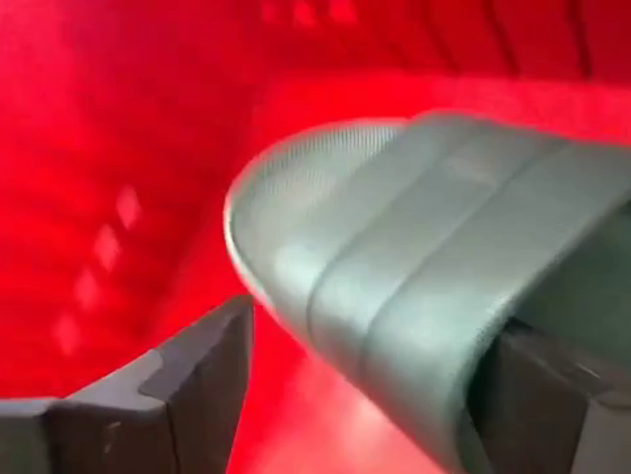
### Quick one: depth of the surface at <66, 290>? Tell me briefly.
Around 28.2 cm.

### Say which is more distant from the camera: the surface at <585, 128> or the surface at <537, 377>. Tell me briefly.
The more distant is the surface at <585, 128>.

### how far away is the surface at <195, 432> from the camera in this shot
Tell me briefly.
The surface at <195, 432> sits about 6.6 cm away.

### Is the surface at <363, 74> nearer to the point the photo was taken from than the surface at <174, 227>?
Yes.

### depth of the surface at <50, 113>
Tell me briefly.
Its depth is about 24.6 cm.

